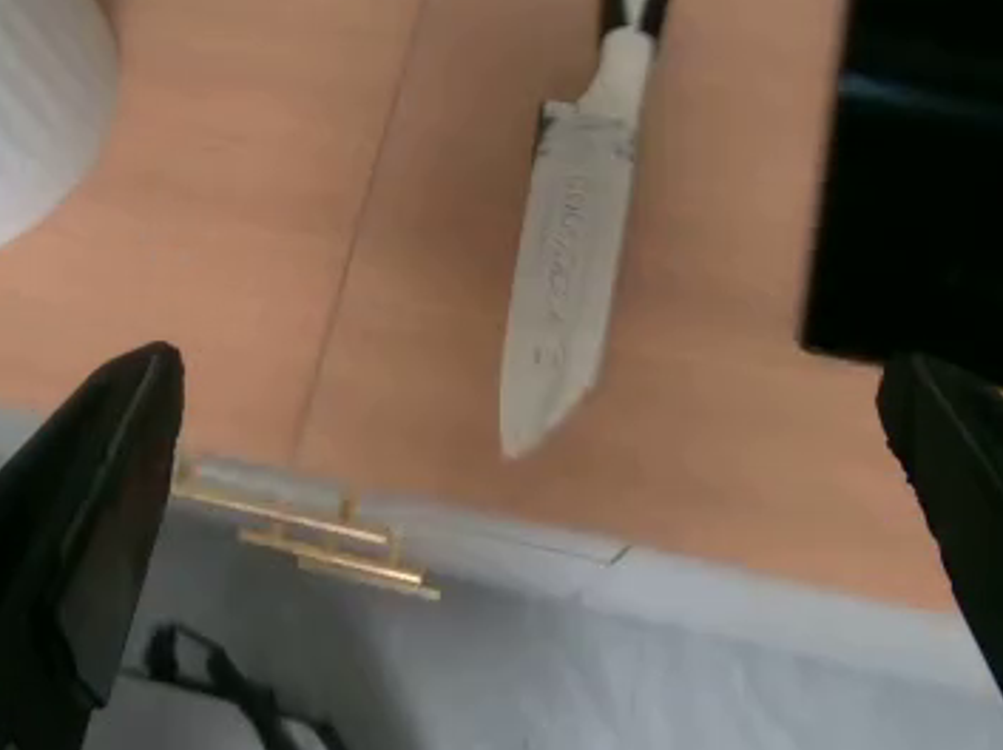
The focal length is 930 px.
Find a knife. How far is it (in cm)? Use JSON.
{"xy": [578, 200], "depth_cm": 38.9}
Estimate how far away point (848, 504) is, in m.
0.36
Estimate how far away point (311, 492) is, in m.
0.38
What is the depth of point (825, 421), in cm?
36.6
